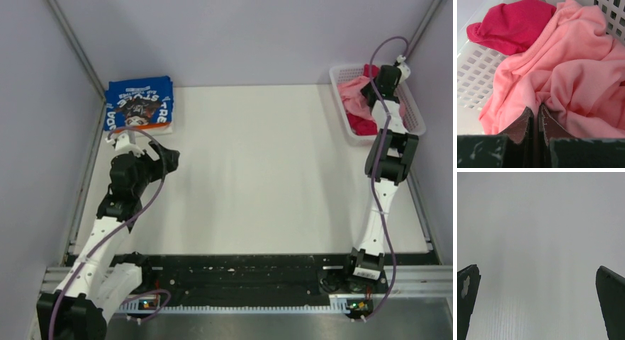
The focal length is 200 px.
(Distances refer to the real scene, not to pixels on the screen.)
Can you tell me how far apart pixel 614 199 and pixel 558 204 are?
0.208m

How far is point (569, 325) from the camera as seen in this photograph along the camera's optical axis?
1.232 feet

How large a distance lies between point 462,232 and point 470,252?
34 millimetres

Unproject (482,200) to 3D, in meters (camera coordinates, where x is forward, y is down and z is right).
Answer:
(0.333, -0.094, -0.099)

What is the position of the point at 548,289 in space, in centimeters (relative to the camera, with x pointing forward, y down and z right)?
(36.7, 6.1, 1.4)

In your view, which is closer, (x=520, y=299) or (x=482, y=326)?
(x=482, y=326)

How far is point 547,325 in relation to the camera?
35.0 centimetres

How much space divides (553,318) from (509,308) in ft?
0.290

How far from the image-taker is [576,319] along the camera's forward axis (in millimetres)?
386

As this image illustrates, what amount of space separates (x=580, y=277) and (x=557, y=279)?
5.9 cm

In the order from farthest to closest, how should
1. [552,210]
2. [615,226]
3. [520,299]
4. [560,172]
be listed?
[615,226]
[560,172]
[552,210]
[520,299]

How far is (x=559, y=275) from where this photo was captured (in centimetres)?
38.7

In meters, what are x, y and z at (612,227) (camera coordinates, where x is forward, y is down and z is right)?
(0.513, -0.074, 0.183)

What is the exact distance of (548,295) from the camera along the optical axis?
0.365m

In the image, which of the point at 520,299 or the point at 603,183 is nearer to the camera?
the point at 520,299

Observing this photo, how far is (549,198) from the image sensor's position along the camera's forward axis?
16.38 inches

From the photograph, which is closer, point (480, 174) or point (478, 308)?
point (478, 308)

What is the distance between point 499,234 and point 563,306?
6.95 inches

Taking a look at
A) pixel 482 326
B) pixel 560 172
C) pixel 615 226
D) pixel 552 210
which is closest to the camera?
pixel 482 326

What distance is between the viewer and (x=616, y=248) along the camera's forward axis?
502 millimetres

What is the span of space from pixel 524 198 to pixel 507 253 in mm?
119

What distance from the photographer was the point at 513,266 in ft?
1.111

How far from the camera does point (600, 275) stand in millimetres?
138
